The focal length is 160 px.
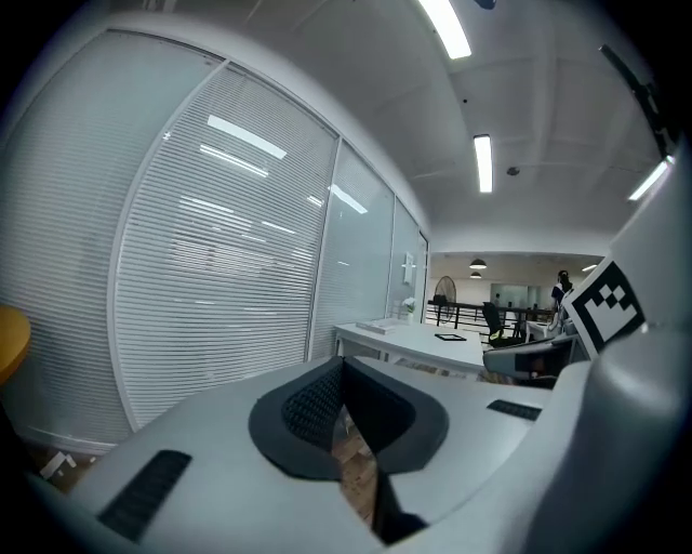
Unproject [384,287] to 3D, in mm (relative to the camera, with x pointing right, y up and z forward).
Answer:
(480, -101, 1801)

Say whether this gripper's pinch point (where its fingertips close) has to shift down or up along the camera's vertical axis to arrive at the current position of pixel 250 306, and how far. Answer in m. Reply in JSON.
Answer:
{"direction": "down", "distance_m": 0.095}

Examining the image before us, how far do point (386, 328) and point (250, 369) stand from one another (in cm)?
92.0

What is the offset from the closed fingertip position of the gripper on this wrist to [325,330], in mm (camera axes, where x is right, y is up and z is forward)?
(-127, -340, 1079)

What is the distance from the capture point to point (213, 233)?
63.0 cm

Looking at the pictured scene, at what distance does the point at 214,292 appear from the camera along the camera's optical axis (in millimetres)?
649

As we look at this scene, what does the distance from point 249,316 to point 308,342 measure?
1.453 feet

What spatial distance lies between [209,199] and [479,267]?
5.454 m

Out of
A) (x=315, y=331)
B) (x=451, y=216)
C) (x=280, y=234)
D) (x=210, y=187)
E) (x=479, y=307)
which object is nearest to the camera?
(x=210, y=187)

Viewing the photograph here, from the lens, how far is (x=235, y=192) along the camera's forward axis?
26.75 inches

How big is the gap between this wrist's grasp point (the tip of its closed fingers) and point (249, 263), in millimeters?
829

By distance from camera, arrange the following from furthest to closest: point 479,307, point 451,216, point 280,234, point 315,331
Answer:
point 451,216 > point 479,307 > point 315,331 > point 280,234

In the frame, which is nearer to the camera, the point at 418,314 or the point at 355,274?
the point at 355,274

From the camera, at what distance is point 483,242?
271.4 cm

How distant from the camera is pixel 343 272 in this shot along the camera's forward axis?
1304 mm

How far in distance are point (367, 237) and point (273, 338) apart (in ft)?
3.865

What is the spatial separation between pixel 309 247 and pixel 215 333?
29.05 inches

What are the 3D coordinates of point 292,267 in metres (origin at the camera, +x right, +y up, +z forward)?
(-0.300, 0.065, 0.965)

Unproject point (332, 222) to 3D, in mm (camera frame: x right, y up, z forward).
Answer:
(-71, 423, 1187)

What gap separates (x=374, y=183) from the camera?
1619 mm

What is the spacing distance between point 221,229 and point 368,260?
1.220 metres

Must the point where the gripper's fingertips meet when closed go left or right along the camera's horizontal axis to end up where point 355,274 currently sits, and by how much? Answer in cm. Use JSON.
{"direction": "right", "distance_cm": 10.8}

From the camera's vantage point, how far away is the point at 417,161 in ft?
8.152

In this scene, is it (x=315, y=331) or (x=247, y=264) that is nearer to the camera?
(x=247, y=264)

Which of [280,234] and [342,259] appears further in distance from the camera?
[342,259]

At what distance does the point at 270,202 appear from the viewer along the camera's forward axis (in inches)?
32.70

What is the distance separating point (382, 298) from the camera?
177.6 cm
